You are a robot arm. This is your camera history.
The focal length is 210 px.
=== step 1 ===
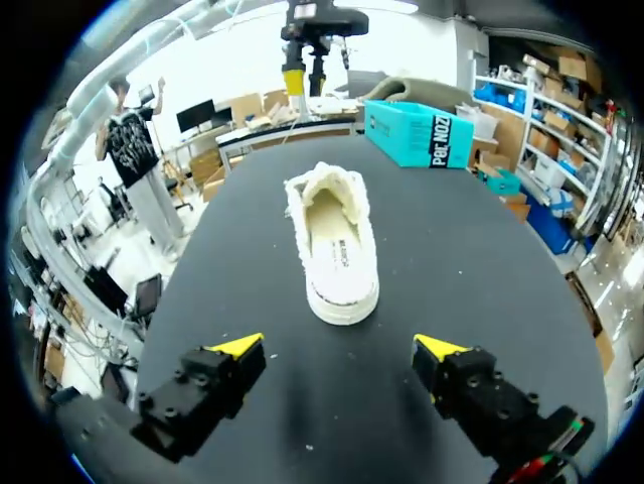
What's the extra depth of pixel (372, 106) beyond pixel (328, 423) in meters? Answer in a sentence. The camera's distance to pixel (372, 106) is greater than its distance to pixel (328, 423) by 0.401 m.
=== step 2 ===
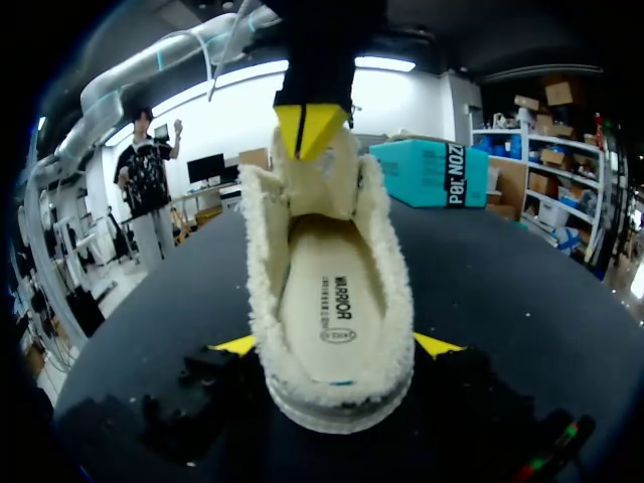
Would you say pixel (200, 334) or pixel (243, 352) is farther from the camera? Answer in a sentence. Between pixel (200, 334) and pixel (243, 352), the more distant from the lens is pixel (200, 334).
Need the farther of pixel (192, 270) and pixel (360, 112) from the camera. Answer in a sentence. In this photo, of pixel (192, 270) and pixel (360, 112), the more distant one is pixel (360, 112).
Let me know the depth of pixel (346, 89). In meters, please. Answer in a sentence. The camera's distance to pixel (346, 89) comes out to 0.096 m.
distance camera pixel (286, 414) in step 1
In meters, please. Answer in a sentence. By my estimate, pixel (286, 414) in step 1 is 0.148 m from the camera.
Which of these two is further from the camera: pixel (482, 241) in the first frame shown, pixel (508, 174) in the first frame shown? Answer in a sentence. Comparing pixel (508, 174) in the first frame shown and pixel (482, 241) in the first frame shown, the more distant object is pixel (508, 174) in the first frame shown.
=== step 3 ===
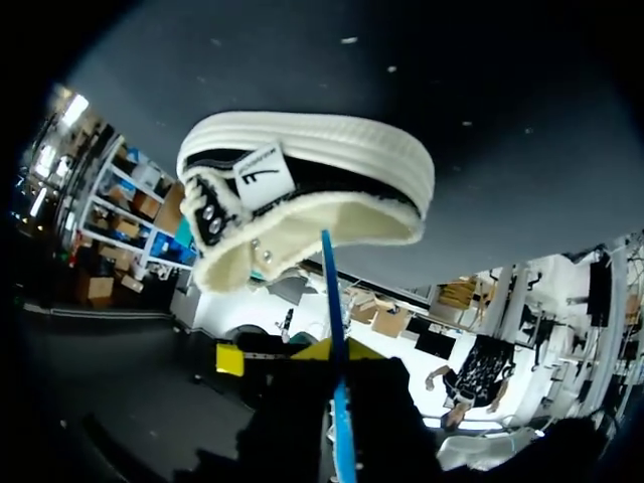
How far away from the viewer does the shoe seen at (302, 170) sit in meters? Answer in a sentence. The shoe seen at (302, 170) appears at a camera distance of 0.113 m.
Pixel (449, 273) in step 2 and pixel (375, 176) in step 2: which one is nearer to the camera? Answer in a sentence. Of pixel (449, 273) in step 2 and pixel (375, 176) in step 2, nearest the camera position is pixel (375, 176) in step 2.
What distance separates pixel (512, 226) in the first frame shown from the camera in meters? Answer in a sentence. From the lens, pixel (512, 226) in the first frame shown is about 0.308 m away.
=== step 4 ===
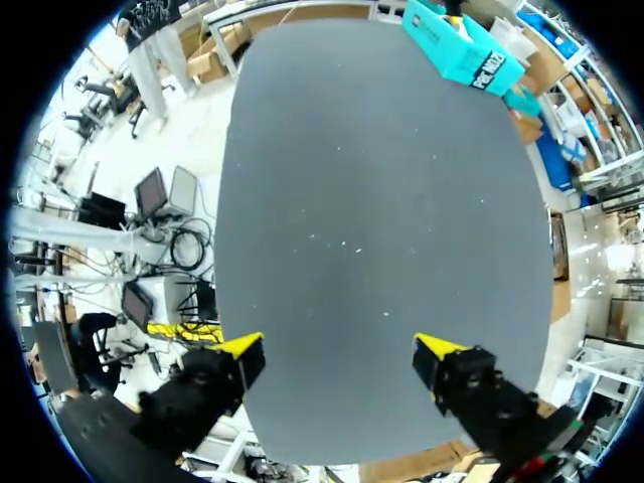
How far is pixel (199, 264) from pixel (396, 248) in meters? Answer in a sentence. Going straight from pixel (199, 264) to pixel (396, 248) covers 1.007 m.
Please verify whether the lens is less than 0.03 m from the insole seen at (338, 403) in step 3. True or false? false
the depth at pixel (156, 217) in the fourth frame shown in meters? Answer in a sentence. Relative to the camera, pixel (156, 217) in the fourth frame shown sits at a depth of 0.806 m.
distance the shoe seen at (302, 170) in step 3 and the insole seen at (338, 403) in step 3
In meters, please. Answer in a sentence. The distance from the shoe seen at (302, 170) in step 3 to the insole seen at (338, 403) in step 3 is 0.122 m.
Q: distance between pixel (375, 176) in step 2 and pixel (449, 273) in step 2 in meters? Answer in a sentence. A string stretched from pixel (375, 176) in step 2 to pixel (449, 273) in step 2 would measure 0.129 m.
